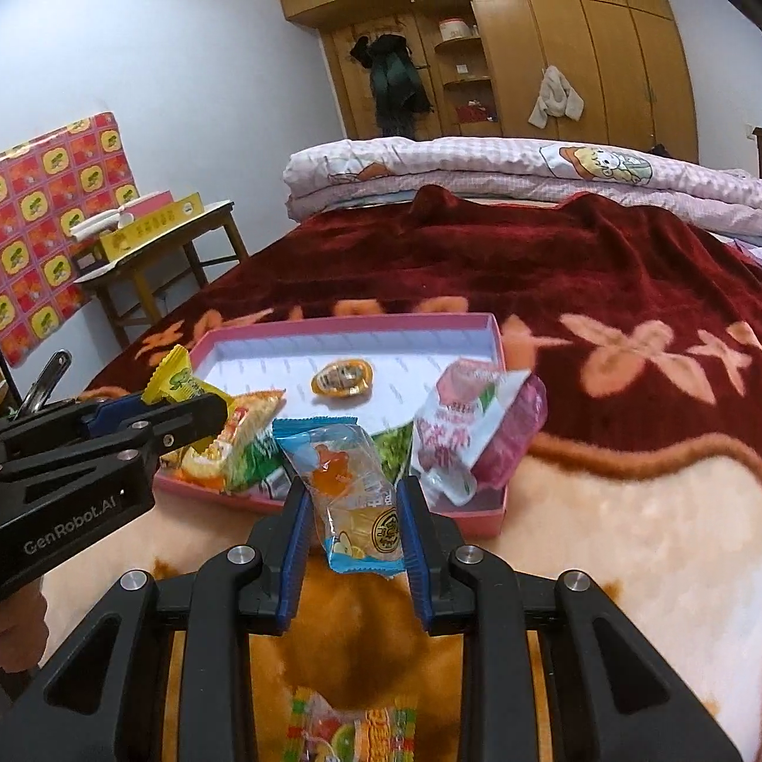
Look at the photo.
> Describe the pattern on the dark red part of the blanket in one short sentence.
It has large peach-orange flowers along its edge.
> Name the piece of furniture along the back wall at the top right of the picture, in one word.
Wardrobe
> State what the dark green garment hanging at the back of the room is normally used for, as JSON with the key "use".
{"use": "wearing to keep warm"}
> I'd like the real length of the small round orange snack at x=343, y=377, please.
1.9 in
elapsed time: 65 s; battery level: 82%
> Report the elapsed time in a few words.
65 seconds
